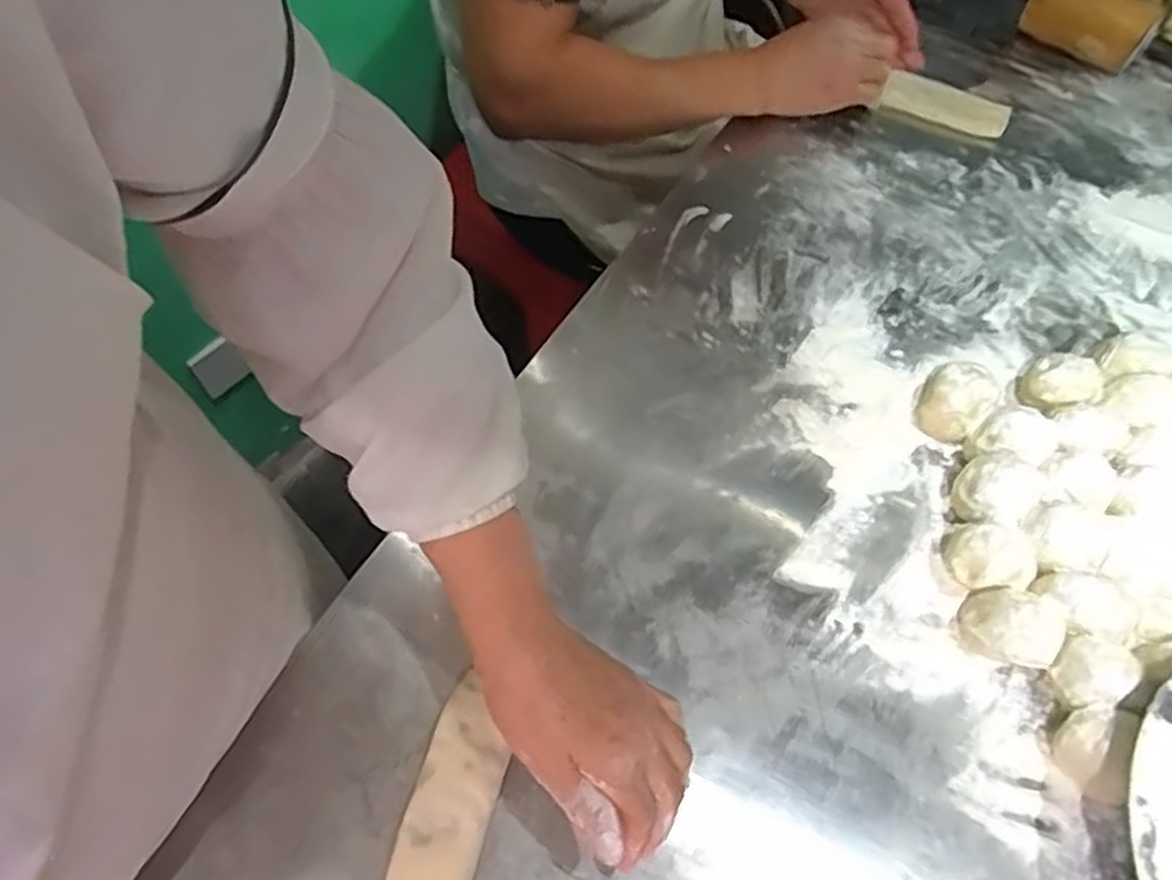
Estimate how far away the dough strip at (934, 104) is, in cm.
81.9
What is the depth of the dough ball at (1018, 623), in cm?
52.3
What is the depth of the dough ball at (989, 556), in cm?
54.6
